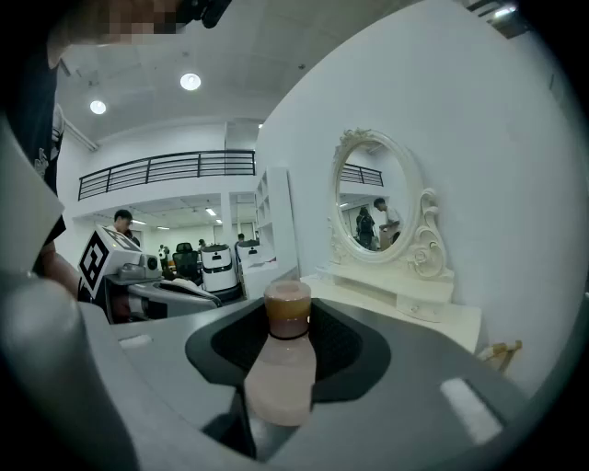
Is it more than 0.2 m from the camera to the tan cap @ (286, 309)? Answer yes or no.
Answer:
No.
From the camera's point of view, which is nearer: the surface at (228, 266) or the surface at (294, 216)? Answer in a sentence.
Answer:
Of the surface at (228, 266) and the surface at (294, 216), the shallower in depth is the surface at (294, 216).
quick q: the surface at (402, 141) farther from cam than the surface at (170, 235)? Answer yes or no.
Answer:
No.
